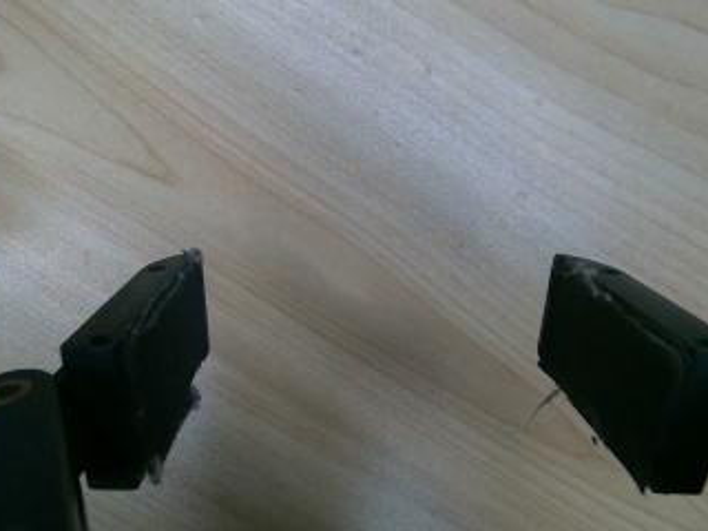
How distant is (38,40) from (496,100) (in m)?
0.12

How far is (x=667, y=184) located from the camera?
0.15 meters

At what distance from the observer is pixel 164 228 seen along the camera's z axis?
0.12 meters

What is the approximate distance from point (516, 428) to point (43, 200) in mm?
145

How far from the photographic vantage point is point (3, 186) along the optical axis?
117mm

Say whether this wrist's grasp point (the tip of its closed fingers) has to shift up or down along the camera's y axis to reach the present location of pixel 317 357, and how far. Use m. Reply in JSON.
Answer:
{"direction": "down", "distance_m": 0.019}

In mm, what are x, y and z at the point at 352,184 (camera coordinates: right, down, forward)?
(0, -22, 132)

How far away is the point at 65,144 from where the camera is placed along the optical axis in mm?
119

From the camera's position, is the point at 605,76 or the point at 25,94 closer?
the point at 25,94

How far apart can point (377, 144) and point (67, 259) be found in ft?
0.29

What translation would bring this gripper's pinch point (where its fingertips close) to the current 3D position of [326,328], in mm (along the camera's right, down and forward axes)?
(-12, 11, 20)

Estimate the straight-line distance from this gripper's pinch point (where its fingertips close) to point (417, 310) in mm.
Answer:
29

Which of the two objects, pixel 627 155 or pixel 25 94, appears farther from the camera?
pixel 627 155

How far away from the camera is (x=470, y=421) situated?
0.14 m

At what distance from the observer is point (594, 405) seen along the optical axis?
0.08 meters

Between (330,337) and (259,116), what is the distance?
0.06m

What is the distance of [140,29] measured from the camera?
0.12m

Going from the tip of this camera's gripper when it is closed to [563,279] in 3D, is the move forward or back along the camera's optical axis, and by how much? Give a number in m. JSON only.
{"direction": "back", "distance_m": 0.023}

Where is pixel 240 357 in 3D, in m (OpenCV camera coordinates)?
(-0.031, 0.025, 0.129)

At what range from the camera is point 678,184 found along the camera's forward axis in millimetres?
149

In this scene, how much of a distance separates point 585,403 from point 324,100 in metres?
0.10

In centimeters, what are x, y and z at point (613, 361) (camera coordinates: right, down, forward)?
(4.1, 1.5, 7.8)

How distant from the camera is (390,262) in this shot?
0.443 feet

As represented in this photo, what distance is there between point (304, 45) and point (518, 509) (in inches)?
5.81
